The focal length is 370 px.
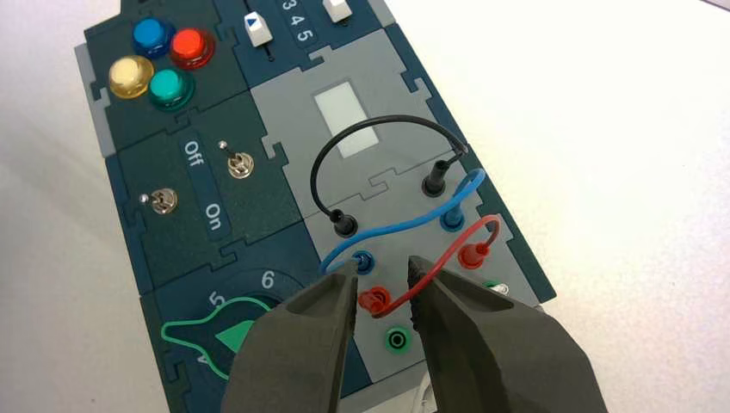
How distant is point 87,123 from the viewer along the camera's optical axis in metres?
0.354

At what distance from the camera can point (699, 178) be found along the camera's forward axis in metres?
0.277

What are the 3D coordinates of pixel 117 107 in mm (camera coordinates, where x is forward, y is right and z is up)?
(250, -169, 70)

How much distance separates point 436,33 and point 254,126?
19.9cm

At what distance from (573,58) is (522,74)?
0.046 meters

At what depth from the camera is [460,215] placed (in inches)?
7.78

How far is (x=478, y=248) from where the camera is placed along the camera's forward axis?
177mm

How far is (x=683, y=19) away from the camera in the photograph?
1.006ft

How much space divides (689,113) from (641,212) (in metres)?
0.093

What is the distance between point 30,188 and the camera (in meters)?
0.343

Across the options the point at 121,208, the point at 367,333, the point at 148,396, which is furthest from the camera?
the point at 148,396

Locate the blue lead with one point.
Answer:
(405, 224)

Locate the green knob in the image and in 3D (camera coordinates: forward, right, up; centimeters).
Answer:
(231,333), at (18.3, -6.5, -6.3)

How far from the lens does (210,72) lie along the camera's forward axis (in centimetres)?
24.8

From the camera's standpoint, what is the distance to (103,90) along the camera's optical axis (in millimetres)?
255

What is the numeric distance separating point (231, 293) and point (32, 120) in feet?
1.075

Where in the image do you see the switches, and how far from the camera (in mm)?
[241,164], 223 mm

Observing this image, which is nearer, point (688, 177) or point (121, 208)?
point (121, 208)

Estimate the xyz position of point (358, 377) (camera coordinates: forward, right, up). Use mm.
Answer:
(191, -2, -89)
